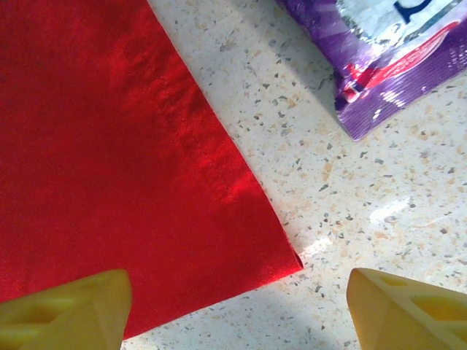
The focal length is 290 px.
### If every pixel's y were replaced by height minus y, which side would the patterned packet located at column 391, row 50 land on, left or right?
right

### Would pulling the patterned packet located at column 391, row 50 to the left bring it closer to the centre of the photo?
yes

